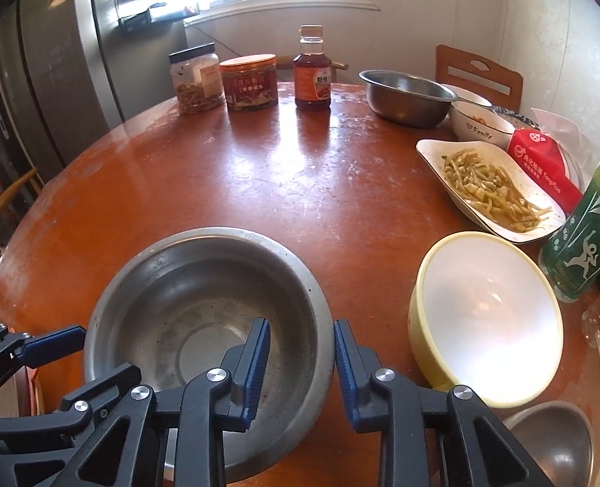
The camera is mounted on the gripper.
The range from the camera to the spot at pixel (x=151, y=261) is 5.9 in.
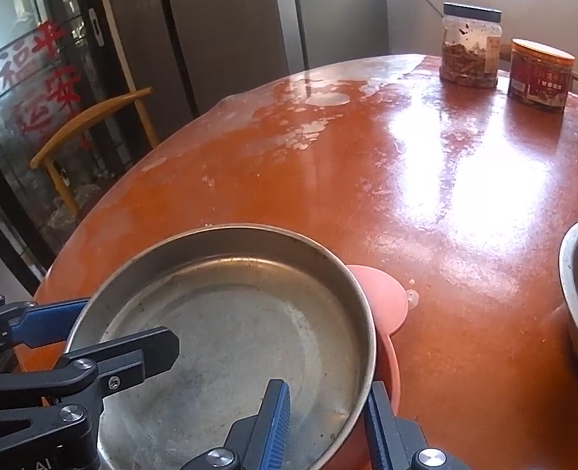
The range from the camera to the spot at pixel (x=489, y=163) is 11.4 in.
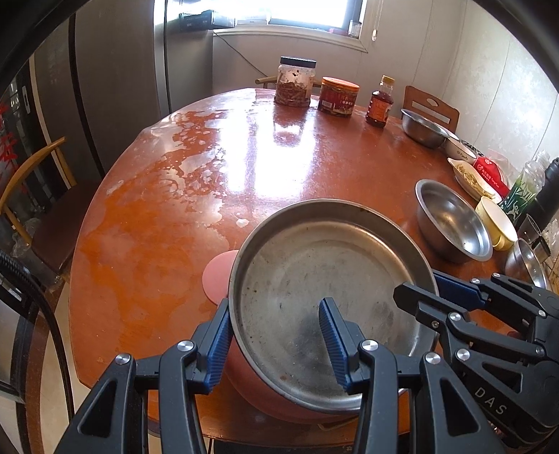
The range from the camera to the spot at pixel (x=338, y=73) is 43.3 in.
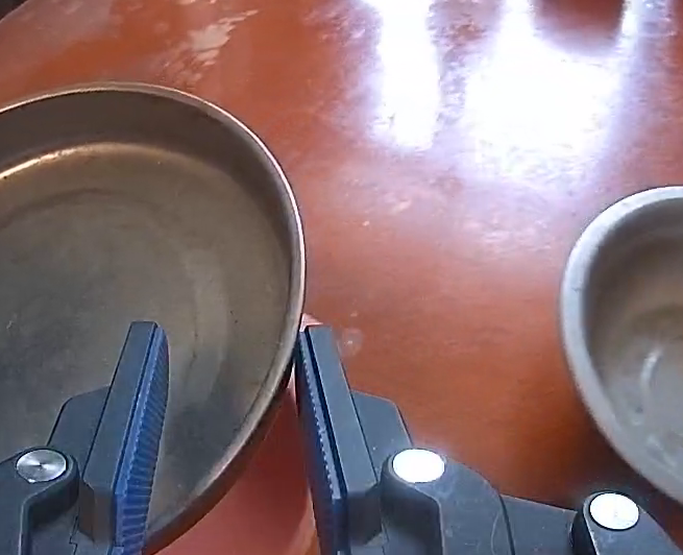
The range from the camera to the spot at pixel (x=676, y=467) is 8.6 in.
